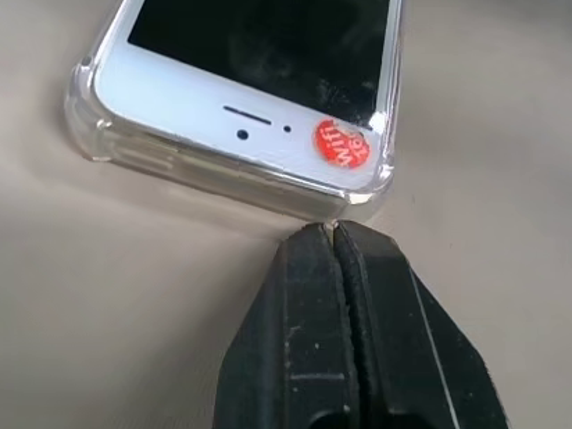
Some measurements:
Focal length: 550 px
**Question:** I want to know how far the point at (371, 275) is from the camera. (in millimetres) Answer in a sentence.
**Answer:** The point at (371, 275) is at a depth of 91 millimetres.

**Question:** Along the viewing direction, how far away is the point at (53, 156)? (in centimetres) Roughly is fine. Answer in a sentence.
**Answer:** In camera coordinates, the point at (53, 156) has a depth of 10 centimetres.

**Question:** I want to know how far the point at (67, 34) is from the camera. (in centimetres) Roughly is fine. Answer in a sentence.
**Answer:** The point at (67, 34) is at a depth of 10 centimetres.

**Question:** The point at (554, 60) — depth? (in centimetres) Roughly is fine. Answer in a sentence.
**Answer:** From the lens, the point at (554, 60) is about 15 centimetres away.

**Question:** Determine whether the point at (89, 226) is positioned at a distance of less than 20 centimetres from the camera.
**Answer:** Yep.

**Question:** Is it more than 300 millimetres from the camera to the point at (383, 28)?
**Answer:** Nope.

